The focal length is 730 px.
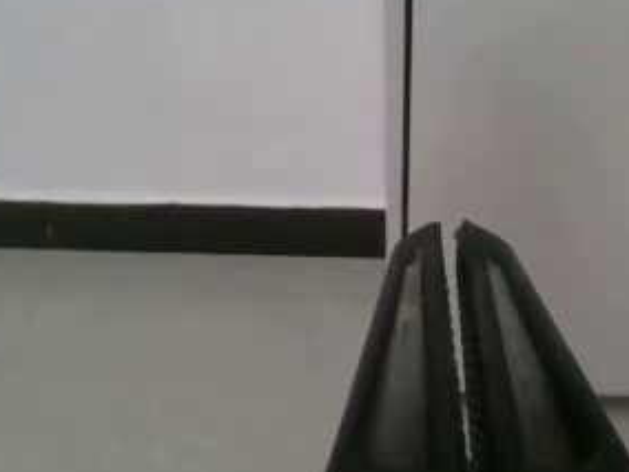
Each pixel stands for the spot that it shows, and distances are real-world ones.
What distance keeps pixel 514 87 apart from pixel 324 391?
403mm

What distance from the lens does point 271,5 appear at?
23.18 inches

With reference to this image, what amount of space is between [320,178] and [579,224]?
0.352 m

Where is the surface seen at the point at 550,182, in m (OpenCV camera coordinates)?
(0.121, -0.027, 0.363)

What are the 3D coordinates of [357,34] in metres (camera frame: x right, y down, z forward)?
(0.036, -0.163, 0.596)

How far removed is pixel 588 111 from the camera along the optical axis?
0.331 meters

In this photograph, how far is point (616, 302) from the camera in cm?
42.4

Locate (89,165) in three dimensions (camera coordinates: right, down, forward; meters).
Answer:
(-0.213, -0.067, 0.724)

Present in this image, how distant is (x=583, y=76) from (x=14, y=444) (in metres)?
0.574

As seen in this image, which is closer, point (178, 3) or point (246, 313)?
point (178, 3)

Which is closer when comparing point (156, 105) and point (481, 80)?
point (481, 80)

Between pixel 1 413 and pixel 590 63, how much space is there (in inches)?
23.44

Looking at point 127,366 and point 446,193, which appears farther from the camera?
point 127,366

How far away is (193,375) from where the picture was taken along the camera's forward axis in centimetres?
68.3

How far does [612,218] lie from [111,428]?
1.566 ft

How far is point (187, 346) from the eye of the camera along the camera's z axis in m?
0.705

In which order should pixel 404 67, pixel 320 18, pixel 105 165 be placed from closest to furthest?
1. pixel 404 67
2. pixel 320 18
3. pixel 105 165

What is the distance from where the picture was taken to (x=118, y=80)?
65.6cm

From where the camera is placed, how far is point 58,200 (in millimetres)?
756

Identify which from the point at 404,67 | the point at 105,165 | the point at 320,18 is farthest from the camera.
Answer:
the point at 105,165

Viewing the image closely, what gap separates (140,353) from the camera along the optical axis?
0.705 m

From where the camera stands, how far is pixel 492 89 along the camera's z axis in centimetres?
32.9

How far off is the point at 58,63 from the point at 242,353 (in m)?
0.302
